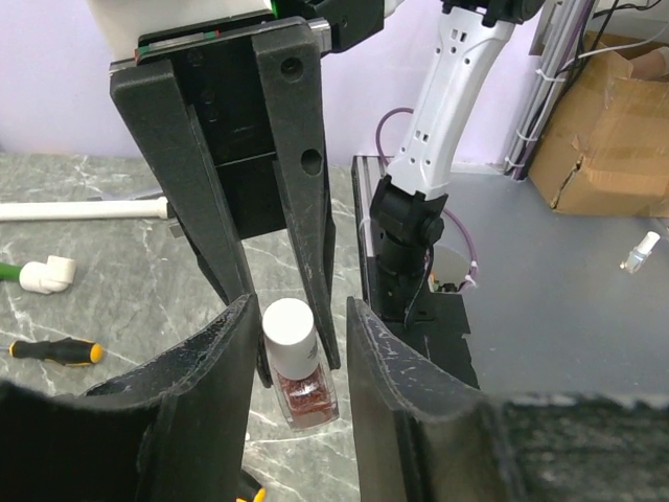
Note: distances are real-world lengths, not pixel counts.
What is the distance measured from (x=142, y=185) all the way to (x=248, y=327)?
71.4cm

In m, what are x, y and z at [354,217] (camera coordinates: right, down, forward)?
(0.032, -0.055, 0.733)

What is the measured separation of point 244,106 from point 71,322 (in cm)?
49.4

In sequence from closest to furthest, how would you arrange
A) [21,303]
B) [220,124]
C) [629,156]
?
[220,124], [21,303], [629,156]

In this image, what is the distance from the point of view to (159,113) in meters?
0.147

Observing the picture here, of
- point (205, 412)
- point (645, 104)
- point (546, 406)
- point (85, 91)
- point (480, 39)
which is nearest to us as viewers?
point (546, 406)

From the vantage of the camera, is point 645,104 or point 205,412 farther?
point 645,104

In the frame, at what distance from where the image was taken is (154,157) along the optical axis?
15.3 cm

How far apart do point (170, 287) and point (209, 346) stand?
0.537m

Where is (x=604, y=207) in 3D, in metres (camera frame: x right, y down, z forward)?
(0.446, -0.072, 0.754)

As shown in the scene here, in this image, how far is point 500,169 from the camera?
33.85 inches

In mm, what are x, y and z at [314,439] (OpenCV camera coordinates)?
(-21, 195, 465)

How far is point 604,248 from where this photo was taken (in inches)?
28.30

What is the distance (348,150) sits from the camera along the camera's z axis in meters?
0.857

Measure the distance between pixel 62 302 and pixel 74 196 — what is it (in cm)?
23.3

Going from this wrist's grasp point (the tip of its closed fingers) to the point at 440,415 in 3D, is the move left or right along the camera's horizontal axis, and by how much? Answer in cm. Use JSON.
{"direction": "right", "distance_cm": 2.1}

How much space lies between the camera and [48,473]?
1.46 inches

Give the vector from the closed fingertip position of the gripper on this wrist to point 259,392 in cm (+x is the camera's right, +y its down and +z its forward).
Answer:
(-7.3, 13.9, 34.9)

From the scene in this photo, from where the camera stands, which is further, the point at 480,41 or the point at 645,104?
the point at 645,104

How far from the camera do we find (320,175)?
0.168m

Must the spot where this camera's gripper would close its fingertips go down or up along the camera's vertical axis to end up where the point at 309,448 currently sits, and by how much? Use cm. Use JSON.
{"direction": "down", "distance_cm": 18.3}

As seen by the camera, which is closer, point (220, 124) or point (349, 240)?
point (220, 124)

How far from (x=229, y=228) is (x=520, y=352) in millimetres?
495

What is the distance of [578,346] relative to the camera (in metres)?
0.575

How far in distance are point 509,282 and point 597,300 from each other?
12.1cm

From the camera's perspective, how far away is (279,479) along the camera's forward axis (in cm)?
43.4

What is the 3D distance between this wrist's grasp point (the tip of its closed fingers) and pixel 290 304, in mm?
12
